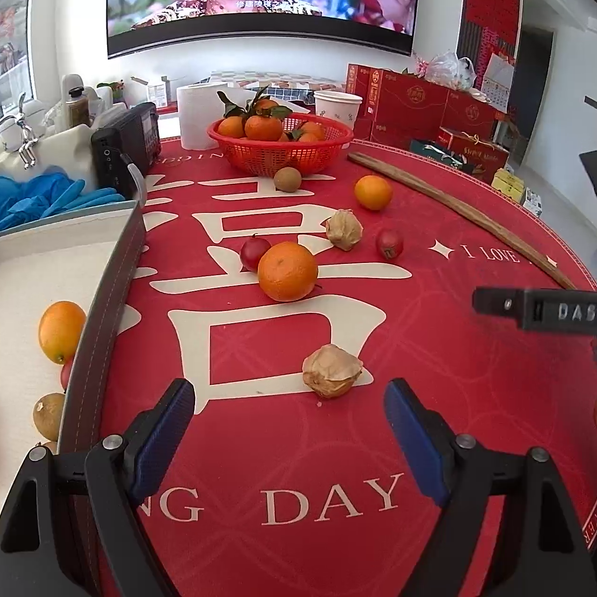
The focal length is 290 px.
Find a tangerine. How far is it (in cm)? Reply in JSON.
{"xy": [289, 270], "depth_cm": 16.0}
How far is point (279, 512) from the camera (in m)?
0.103
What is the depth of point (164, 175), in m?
0.305
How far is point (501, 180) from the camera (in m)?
1.005
